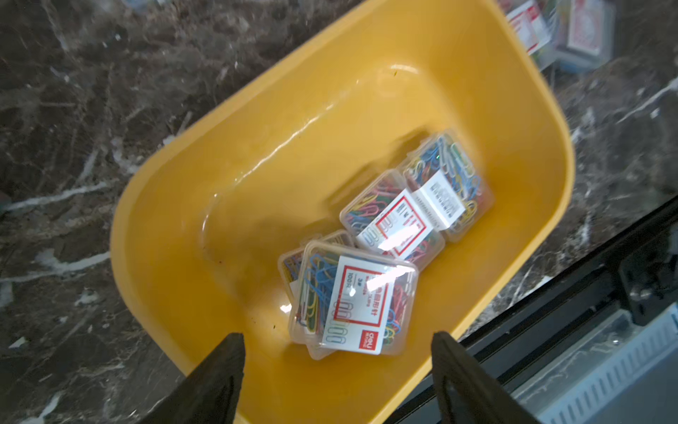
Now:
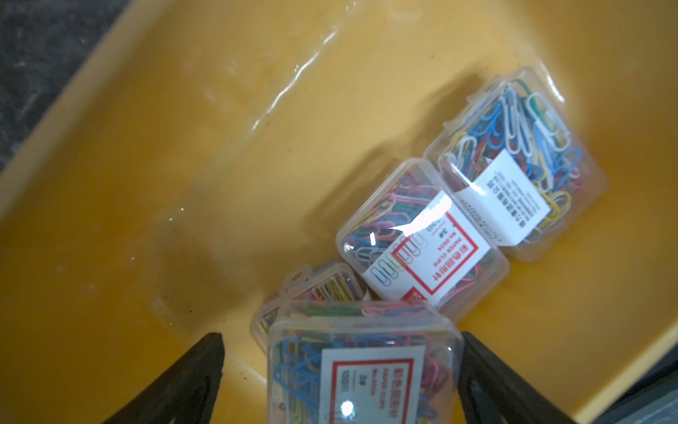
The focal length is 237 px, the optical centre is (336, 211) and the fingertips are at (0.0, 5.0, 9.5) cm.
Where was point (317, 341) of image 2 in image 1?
[332, 260]
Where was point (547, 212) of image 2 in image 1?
[463, 210]
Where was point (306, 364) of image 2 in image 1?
[324, 271]
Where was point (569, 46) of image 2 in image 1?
[471, 121]
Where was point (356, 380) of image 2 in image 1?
[356, 281]
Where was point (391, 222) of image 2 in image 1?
[375, 206]
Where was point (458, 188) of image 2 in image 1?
[414, 189]
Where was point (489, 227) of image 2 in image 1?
[432, 216]
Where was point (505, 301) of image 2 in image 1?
[442, 267]
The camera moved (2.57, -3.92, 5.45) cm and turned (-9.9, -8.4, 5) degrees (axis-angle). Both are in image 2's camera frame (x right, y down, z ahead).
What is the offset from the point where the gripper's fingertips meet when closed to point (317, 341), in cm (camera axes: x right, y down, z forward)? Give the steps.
Match in image 1: (332, 260)
Lens distortion: small
Without the rotation = (332, 260) rotated by (9.9, 8.4, -5) degrees = (369, 217)
Parallax in y = 217 - 341 = -124 px
Pixels from centre = 217 - 211 = 6 px
Depth = (focal length · move down - pixels from centre · move ahead) / parallax = (237 · (-3.92) - 6 · 5.45) / (-124) = (-929.04 - 32.7) / (-124) = -961.74 / (-124) = 7.8 cm
Right of the camera ≈ -0.6 cm
Down from the camera ≈ 4.0 cm
From the fingertips = (right, down, depth) - fingertips = (-0.6, 4.0, 7.8) - (0.0, 5.0, 9.5) = (-0.6, -1.0, -1.7) cm
Between the fingers? maybe
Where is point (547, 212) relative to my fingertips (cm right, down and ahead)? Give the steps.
Match in image 1: (463, 210)
Lens distortion: small
Without the rotation = (463, 210) rotated by (9.9, 8.4, -5) degrees = (513, 152)
Parallax in y = 152 - 212 = -60 px
Pixels from centre = 152 - 211 = -59 px
Depth = (focal length · move down - pixels from centre · move ahead) / parallax = (237 · (-3.92) - (-59) · 5.45) / (-60) = (-929.04 - (-321.55)) / (-60) = -607.49 / (-60) = 10.1 cm
Right of the camera = (x - centre x) · depth / focal length = (547 - 336) · 10.1 / 237 = 9.0 cm
Down from the camera = (y - centre y) · depth / focal length = (212 - 211) · 10.1 / 237 = 0.0 cm
From the fingertips = (right, down, depth) - fingertips = (9.0, 0.0, 10.1) - (0.0, 5.0, 9.5) = (9.0, -5.0, 0.6) cm
Between the fingers? no
